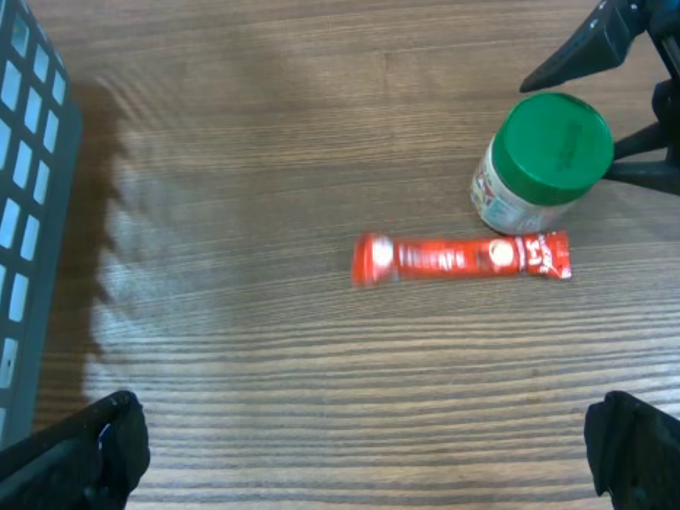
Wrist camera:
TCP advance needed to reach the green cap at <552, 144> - 8.1 inches
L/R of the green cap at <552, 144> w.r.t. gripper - right
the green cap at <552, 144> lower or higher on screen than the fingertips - higher
